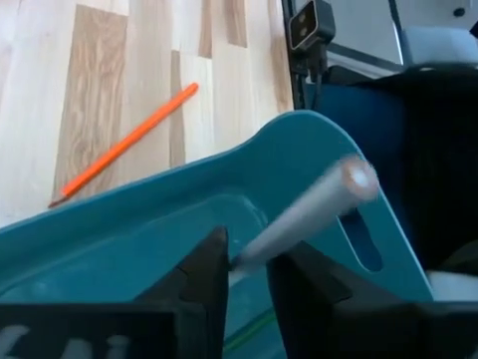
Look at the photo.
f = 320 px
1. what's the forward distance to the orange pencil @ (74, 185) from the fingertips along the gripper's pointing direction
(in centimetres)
Around 14.1 centimetres
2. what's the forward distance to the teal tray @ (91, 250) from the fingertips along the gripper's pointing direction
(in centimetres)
Around 11.9 centimetres
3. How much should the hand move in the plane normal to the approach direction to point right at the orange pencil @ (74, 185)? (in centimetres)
Left by 12.2 centimetres; down by 3.3 centimetres
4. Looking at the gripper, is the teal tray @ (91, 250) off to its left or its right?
Left
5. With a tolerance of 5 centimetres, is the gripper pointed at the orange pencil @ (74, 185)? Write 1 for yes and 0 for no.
0
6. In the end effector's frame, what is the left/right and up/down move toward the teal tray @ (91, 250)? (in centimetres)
Left by 10.6 centimetres; down by 7.9 centimetres
